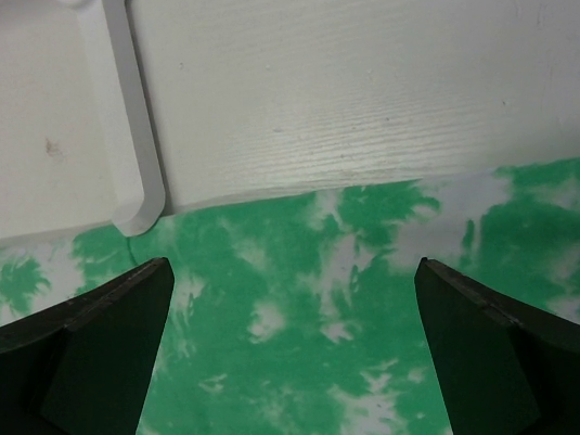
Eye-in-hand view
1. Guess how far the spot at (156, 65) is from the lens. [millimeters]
Around 293 millimeters.
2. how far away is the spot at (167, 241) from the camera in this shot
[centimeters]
Somewhere near 28.3 centimeters.
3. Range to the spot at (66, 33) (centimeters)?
Estimated at 32.2 centimeters.
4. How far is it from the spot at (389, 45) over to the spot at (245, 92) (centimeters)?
About 9.2 centimeters apart.
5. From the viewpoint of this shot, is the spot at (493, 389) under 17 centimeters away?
Yes
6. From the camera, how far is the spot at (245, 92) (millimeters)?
Maybe 269 millimeters.
